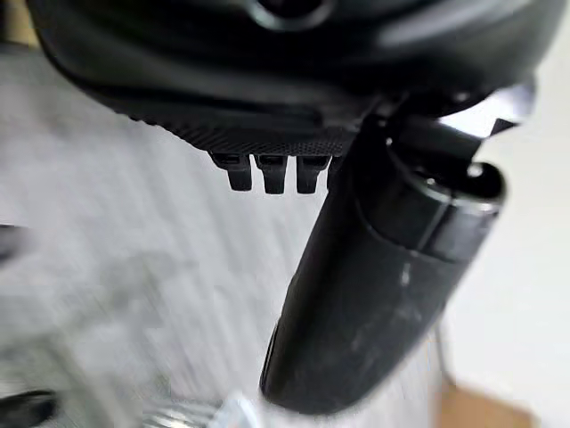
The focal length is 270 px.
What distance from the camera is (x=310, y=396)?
87 mm

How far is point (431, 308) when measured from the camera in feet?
0.21

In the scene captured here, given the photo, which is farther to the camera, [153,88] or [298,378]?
[298,378]

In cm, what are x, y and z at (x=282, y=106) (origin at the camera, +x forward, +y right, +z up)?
(5.3, -0.3, 2.4)

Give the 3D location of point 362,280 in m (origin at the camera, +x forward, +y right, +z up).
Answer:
(0.062, 0.014, -0.012)

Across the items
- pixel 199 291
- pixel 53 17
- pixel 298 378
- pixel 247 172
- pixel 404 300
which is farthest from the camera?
pixel 199 291

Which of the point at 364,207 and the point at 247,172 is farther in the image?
the point at 247,172

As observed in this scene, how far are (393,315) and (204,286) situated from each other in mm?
789

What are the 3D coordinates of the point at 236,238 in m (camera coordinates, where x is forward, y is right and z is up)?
(0.838, -0.194, -0.037)

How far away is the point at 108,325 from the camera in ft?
2.04

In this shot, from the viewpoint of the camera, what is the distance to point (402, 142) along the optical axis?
0.177 ft

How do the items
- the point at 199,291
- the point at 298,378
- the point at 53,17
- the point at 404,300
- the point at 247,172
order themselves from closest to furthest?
1. the point at 53,17
2. the point at 404,300
3. the point at 298,378
4. the point at 247,172
5. the point at 199,291

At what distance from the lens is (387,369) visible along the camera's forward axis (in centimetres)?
7.6

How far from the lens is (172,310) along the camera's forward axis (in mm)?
724

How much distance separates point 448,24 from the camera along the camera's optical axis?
39mm

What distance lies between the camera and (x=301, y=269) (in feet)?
0.25

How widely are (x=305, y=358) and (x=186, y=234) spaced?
73.3 cm

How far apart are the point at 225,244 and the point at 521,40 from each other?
32.37 inches

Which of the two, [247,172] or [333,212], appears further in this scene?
[247,172]

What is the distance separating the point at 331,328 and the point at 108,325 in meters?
0.74

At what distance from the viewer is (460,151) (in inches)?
2.06
